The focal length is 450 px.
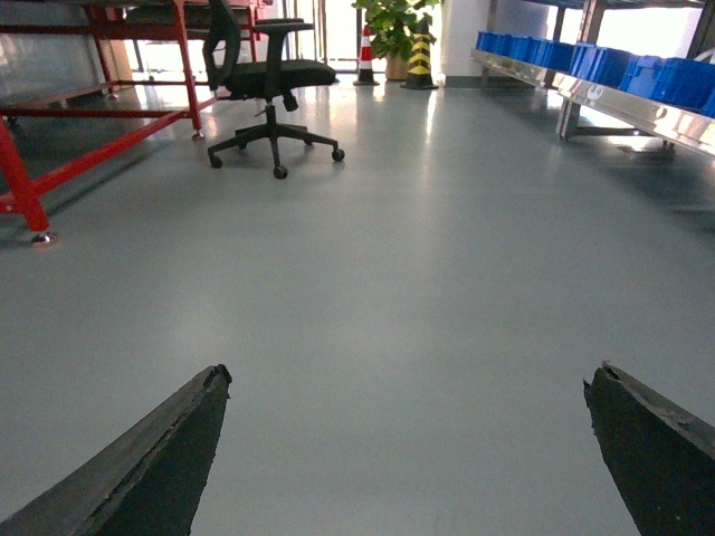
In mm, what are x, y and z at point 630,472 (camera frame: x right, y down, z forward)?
(51, 38, 86)

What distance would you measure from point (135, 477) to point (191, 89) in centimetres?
288.5

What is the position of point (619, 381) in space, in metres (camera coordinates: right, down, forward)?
(0.051, 0.021, 0.088)

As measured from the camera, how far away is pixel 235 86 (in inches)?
75.56

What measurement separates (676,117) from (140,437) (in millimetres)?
1863

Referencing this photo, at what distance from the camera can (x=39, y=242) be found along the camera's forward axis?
1446 mm

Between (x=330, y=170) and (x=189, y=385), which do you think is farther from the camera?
(x=330, y=170)

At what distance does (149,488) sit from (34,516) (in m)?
0.015

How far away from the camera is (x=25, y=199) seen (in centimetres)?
138.0

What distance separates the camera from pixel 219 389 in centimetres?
9.8

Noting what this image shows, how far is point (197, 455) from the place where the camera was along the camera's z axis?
0.286ft

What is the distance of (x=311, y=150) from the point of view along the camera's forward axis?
2.429m

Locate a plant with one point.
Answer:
[391, 22]

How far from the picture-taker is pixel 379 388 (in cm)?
91.4

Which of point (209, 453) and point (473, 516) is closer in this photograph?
point (209, 453)

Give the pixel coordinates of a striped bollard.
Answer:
[419, 57]

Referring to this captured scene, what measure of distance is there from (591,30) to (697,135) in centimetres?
123.6

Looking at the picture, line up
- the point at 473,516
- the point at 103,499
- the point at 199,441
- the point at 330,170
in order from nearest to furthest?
the point at 103,499 → the point at 199,441 → the point at 473,516 → the point at 330,170

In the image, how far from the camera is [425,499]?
27.74 inches
